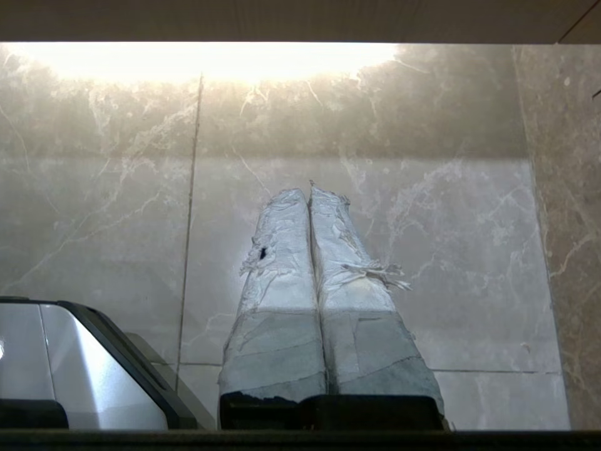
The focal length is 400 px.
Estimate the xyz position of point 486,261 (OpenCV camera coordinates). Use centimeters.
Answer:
(29.3, 5.7, 66.0)

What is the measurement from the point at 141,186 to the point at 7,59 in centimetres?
38.0

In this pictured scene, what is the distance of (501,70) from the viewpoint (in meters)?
0.76

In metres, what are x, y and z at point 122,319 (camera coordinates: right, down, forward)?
(-0.278, 0.147, 0.608)

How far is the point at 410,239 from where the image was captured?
0.66 m

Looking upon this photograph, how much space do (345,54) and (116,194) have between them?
0.49m

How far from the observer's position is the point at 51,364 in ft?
1.17

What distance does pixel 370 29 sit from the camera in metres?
0.49

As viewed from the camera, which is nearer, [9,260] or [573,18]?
[573,18]

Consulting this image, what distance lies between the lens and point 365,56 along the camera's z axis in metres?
0.75

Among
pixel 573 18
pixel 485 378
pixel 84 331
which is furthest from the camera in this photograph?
pixel 485 378

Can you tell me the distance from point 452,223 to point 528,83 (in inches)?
11.33

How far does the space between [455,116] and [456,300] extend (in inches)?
12.68

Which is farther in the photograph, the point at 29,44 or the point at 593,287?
the point at 29,44

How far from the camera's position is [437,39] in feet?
1.69

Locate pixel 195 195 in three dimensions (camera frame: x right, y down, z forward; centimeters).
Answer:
(-17.7, -5.1, 66.6)

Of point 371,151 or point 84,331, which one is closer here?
point 84,331

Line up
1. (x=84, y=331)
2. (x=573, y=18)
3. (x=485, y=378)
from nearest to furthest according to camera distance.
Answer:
(x=84, y=331) < (x=573, y=18) < (x=485, y=378)

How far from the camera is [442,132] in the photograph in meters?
0.72

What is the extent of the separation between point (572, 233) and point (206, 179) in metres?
0.56

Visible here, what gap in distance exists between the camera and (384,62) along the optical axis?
0.75m

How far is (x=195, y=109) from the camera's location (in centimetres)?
70.7

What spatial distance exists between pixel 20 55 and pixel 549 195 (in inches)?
37.89
